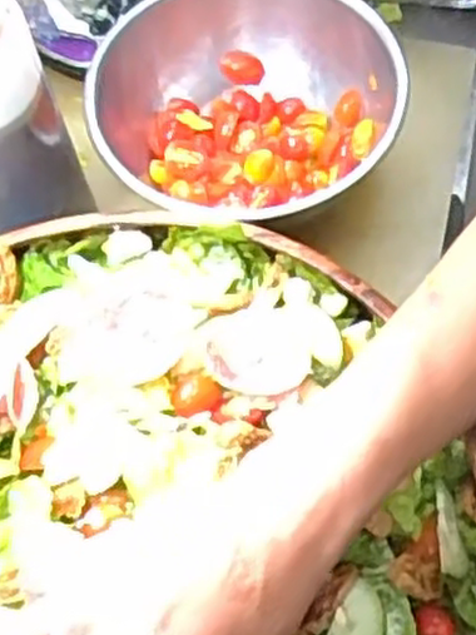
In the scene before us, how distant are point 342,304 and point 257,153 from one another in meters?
0.17

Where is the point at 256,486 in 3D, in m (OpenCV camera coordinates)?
(0.009, 0.074, 0.404)

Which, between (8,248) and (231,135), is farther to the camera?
(231,135)

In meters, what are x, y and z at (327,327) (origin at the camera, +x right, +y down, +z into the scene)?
(0.047, 0.005, 0.467)

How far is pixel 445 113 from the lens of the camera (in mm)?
641

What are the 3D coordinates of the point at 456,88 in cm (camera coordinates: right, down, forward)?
(16.3, -17.1, 64.4)

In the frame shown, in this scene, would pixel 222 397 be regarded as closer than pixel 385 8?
Yes

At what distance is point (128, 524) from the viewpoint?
41.5cm

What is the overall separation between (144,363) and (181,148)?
0.617 ft

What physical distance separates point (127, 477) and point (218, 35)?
33.2cm

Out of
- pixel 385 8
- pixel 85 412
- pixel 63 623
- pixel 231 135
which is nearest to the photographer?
pixel 63 623

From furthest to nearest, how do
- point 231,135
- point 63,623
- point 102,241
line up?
point 231,135
point 102,241
point 63,623

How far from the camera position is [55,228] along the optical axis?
487 millimetres

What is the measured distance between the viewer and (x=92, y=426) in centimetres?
44.7

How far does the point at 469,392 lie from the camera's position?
1.190ft

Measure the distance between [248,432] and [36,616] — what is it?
119mm

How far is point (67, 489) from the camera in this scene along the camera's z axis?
1.415ft

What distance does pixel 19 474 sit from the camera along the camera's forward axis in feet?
1.44

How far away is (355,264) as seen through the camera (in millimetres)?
586

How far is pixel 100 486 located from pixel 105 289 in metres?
0.11

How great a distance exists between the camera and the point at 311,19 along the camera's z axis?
596 millimetres

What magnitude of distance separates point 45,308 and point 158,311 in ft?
0.20

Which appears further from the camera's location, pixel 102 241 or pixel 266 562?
pixel 102 241
